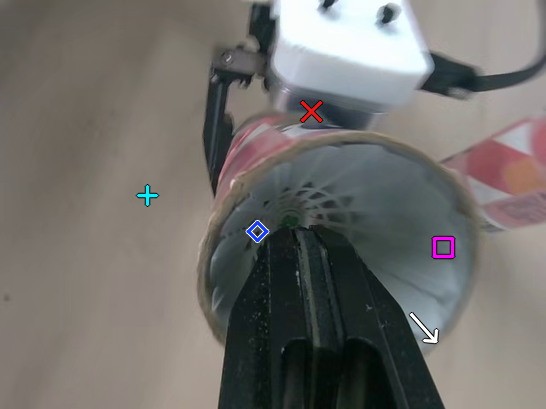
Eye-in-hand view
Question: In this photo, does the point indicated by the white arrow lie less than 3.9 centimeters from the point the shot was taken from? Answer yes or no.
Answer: no

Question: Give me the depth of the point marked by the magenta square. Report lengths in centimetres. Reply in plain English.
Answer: Looking through the camera, the point marked by the magenta square is about 8.4 centimeters away.

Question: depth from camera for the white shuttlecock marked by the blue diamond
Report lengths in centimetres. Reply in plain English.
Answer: Along the camera's viewing axis, the white shuttlecock marked by the blue diamond is 10.5 centimeters out.

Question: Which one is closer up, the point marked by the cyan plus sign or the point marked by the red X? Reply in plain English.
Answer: Of the point marked by the cyan plus sign and the point marked by the red X, the shallower in depth is the point marked by the red X.

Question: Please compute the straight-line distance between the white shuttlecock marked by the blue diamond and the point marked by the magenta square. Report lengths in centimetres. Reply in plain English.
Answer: A straight line from the white shuttlecock marked by the blue diamond to the point marked by the magenta square would be 5.3 centimeters long.

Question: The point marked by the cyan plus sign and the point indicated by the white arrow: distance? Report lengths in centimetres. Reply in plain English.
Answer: The distance from the point marked by the cyan plus sign to the point indicated by the white arrow is 17.2 centimeters.

